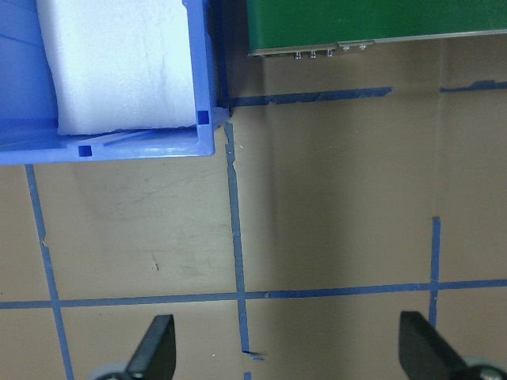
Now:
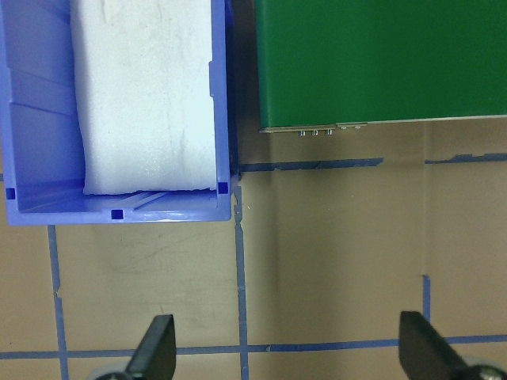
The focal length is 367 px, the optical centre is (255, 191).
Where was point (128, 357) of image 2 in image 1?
[123, 305]
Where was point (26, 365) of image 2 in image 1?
[20, 315]
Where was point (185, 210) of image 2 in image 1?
[162, 144]
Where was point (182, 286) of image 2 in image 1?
[174, 232]
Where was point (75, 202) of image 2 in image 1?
[48, 142]
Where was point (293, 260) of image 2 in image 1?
[291, 204]
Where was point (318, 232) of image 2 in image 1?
[319, 172]
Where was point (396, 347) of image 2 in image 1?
[402, 292]
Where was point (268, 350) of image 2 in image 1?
[267, 296]
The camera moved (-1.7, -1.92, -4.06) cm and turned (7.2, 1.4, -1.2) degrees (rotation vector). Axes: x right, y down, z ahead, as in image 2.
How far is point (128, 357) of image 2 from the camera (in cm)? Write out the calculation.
In image 1: (123, 305)
Lens distortion: small
Corrected for the turn = (123, 305) rotated by (-7.2, -1.4, 1.2) degrees = (103, 356)
Shift in x = 103 - 128 = -25 px
Pixels from centre = 103 - 255 = -152 px
Depth = (focal length * move right - pixels from centre * move ahead) / shift = (367 * (-1.7) - (-152) * (-4.06)) / (-25) = (-623.9 - 617.12) / (-25) = -1241.02 / (-25) = 49.6 cm
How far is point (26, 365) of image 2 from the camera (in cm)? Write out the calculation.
In image 1: (20, 315)
Lens distortion: small
Corrected for the turn = (20, 315) rotated by (-7.2, -1.4, 1.2) degrees = (-9, 366)
Shift in x = -9 - 26 = -35 px
Pixels from centre = -9 - 255 = -264 px
Depth = (focal length * move right - pixels from centre * move ahead) / shift = (367 * (-1.7) - (-264) * (-4.06)) / (-35) = (-623.9 - 1071.84) / (-35) = -1695.74 / (-35) = 48.4 cm
